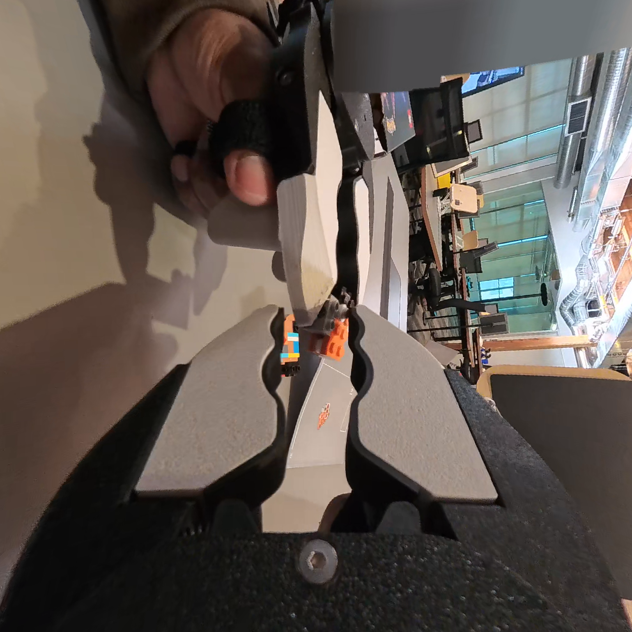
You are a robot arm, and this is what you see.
If you measured straight from the point at (499,459) to the point at (177,509) with a ruler, what would you get?
65 mm
Verify: the point at (226,191) has smaller depth from the camera than the point at (504,482).
No
Which is nearer to the camera, would you say: the point at (177,509) or the point at (631,338)?
The point at (177,509)
What's the depth of the point at (410,551) in this frame?
50 mm
If you measured from the camera, would the point at (499,459) or the point at (299,474) be closer?
The point at (499,459)
Any idea how far the point at (226,191) is from the point at (631,338)?
6321 mm
Calculate the distance from the point at (410,551) to the point at (504,482).
27 mm
